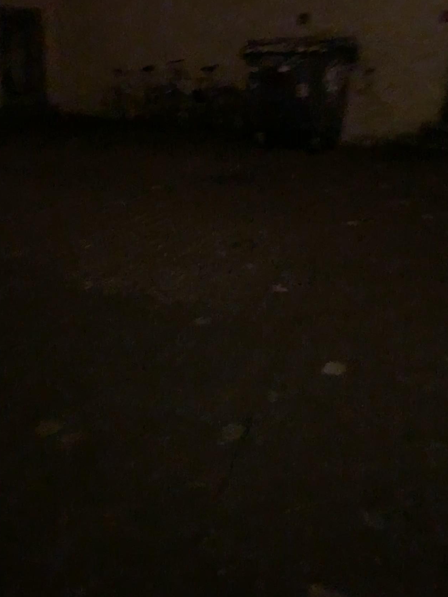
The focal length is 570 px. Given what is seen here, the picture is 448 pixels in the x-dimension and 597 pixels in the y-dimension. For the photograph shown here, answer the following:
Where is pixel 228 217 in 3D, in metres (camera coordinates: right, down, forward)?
(0.04, -0.70, 4.89)

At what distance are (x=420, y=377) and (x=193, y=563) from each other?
1398mm

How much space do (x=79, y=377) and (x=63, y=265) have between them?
146cm

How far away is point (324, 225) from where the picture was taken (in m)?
4.70

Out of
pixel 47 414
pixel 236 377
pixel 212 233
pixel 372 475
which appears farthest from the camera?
pixel 212 233

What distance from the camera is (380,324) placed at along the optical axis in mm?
3079

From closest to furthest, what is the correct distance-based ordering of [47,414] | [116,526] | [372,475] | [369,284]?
[116,526], [372,475], [47,414], [369,284]

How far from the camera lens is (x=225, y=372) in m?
2.52

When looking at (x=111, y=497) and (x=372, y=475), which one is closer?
(x=111, y=497)

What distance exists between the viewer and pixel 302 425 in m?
2.17

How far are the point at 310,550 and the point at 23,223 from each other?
3.72 meters

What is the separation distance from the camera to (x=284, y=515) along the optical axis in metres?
1.76

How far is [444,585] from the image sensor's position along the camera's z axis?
5.09ft

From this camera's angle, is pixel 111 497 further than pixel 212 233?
No

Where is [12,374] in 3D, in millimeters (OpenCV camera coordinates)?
(-909, 328, 2452)

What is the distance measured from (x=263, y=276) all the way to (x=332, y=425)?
64.6 inches

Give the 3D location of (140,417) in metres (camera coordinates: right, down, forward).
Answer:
(-0.32, 0.46, 2.19)

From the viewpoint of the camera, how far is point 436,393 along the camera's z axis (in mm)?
2408

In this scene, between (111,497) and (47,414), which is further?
(47,414)

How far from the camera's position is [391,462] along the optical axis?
1990mm

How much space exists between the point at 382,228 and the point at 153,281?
2113 millimetres

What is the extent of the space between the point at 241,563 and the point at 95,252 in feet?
9.20

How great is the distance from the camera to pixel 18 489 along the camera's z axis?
183 centimetres
